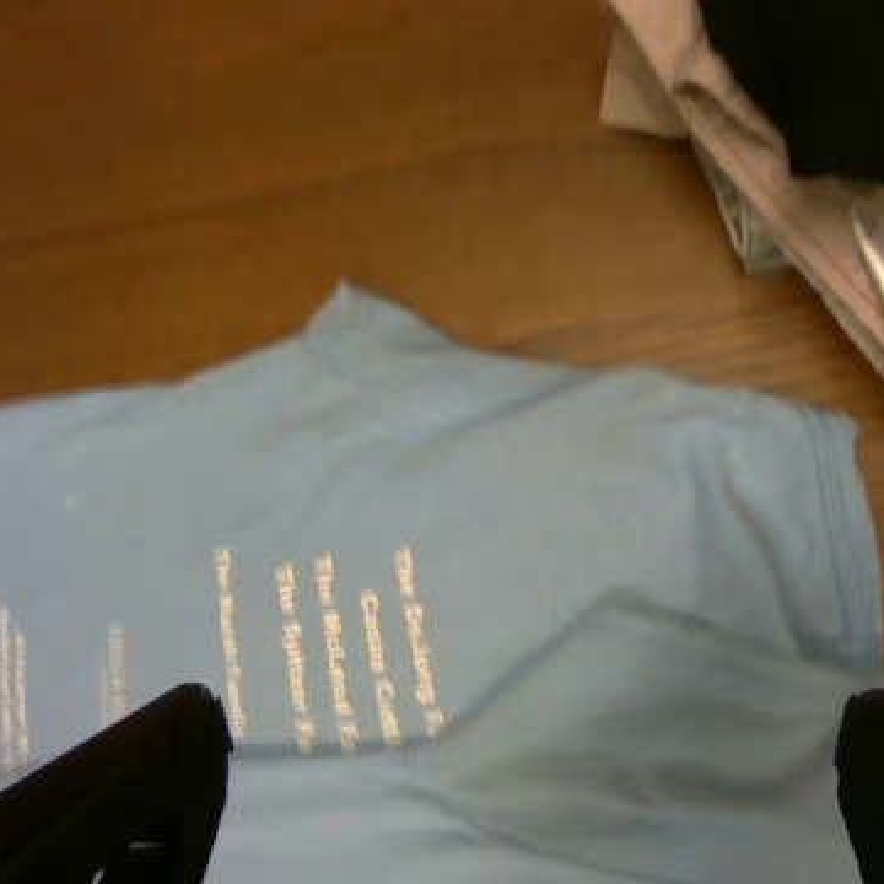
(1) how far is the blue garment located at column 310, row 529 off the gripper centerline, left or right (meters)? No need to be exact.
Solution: left 0.11 meters
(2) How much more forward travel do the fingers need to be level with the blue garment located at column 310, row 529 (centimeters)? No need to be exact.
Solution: approximately 26 centimeters
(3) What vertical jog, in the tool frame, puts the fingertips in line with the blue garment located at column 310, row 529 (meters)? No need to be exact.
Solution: down 0.13 meters
